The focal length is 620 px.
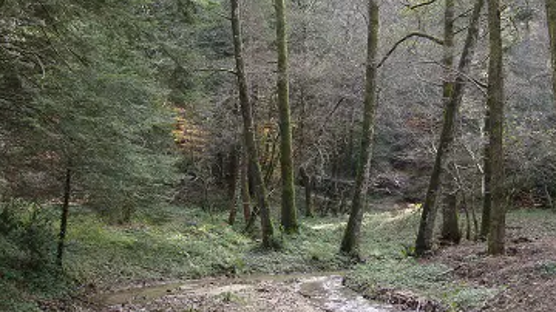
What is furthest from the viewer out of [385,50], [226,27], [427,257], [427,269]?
[226,27]

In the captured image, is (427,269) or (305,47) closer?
(427,269)

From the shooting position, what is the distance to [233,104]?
2749cm

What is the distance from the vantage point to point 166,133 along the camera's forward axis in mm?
22668

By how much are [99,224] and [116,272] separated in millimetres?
4435

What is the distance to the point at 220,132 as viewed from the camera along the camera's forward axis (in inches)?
1143

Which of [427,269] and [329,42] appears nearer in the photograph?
[427,269]

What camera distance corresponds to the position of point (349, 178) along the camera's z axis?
3651cm

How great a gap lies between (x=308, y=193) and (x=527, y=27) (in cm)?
1427

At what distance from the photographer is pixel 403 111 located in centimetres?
3122

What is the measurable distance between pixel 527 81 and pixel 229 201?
15.8 meters

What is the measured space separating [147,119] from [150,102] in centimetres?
173

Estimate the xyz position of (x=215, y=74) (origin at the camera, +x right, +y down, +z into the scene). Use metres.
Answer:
(-2.87, -3.77, 29.18)

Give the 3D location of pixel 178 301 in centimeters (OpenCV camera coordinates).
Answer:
(-212, 313, 1337)

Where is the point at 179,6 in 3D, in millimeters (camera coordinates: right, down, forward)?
(-2266, -3479, 14764)

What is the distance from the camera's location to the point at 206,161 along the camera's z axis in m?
30.9

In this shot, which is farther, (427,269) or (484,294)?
(427,269)

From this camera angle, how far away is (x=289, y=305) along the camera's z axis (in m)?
12.9

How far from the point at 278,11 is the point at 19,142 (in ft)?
35.7

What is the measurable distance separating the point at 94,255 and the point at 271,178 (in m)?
17.1

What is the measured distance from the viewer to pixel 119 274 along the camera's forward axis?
16.3 meters

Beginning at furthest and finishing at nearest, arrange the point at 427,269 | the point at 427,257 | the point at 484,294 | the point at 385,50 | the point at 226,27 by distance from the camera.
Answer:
the point at 226,27
the point at 385,50
the point at 427,257
the point at 427,269
the point at 484,294

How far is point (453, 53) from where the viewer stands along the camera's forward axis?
18609mm
